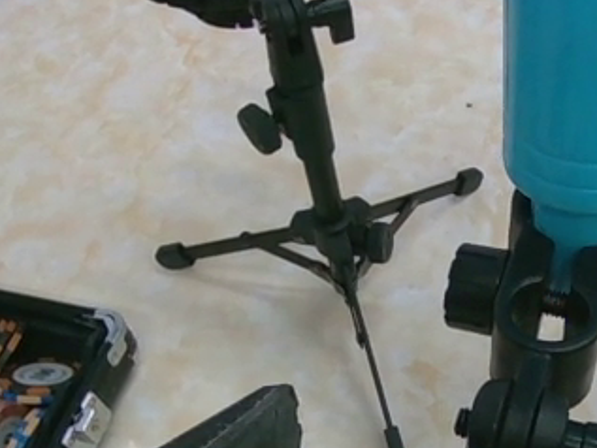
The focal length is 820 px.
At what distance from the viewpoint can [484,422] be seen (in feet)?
0.43

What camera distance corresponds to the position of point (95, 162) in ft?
1.91

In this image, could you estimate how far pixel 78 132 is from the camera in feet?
1.97

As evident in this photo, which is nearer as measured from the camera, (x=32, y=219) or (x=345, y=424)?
(x=345, y=424)

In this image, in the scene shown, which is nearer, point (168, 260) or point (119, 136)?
point (168, 260)

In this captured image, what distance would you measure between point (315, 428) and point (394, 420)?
4.1 cm

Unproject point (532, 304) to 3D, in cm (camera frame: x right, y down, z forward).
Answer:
(4.3, 1.5, 14.6)

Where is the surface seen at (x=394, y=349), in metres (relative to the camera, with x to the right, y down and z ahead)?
(0.053, 0.069, 0.450)

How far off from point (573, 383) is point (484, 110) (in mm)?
437

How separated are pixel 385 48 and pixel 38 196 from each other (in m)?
0.25

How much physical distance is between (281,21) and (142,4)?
0.38 meters

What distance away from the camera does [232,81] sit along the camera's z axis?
0.61 metres

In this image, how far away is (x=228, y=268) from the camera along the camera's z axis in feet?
1.66

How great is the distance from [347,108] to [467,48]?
0.10 metres

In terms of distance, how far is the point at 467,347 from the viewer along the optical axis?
44.2cm

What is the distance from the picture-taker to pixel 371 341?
17.96 inches

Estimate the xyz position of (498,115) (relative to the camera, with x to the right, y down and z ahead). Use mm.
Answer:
(136, -75, 552)

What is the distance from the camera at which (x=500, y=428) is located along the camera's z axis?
0.427 ft

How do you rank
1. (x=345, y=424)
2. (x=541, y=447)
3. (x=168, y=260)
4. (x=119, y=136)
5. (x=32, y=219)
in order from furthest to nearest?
1. (x=119, y=136)
2. (x=32, y=219)
3. (x=168, y=260)
4. (x=345, y=424)
5. (x=541, y=447)

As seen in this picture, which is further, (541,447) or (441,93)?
(441,93)

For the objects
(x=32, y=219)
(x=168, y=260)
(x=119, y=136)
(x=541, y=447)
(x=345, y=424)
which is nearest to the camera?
(x=541, y=447)

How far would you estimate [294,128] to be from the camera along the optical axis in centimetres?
36.6

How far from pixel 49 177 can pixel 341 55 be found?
0.698 feet
